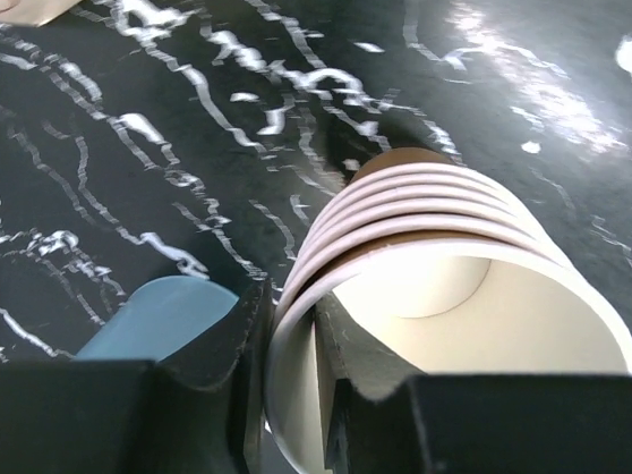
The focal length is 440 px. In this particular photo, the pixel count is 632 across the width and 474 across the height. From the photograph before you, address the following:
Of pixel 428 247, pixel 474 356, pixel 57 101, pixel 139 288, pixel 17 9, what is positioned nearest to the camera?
pixel 428 247

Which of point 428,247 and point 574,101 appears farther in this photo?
point 574,101

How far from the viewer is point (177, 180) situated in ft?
0.851

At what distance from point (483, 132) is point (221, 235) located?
0.158 m

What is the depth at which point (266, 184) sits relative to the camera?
253 mm

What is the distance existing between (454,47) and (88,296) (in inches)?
10.93

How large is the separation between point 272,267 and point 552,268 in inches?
7.77

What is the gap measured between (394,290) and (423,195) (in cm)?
8.2

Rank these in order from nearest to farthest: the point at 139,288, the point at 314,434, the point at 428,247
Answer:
the point at 428,247
the point at 314,434
the point at 139,288

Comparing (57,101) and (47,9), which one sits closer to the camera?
(47,9)

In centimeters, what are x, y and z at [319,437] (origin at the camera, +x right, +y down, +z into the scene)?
(0.1, 6.1, 13.3)

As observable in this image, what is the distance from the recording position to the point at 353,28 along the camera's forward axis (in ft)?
0.704

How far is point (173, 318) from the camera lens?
24.7 centimetres

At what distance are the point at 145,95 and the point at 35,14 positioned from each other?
62 millimetres

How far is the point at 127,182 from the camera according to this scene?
10.41 inches

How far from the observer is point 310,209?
255 millimetres

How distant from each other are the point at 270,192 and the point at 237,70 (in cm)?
6.8

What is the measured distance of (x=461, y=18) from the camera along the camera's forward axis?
0.206 meters

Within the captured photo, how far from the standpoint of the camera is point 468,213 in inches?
4.26

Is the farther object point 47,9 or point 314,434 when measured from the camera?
point 47,9

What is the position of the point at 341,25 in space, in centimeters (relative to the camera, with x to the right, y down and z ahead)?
(1.2, -10.3, 21.4)

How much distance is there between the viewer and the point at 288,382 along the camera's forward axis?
127 mm

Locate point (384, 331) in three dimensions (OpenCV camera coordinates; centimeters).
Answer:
(2.9, 4.0, 18.9)
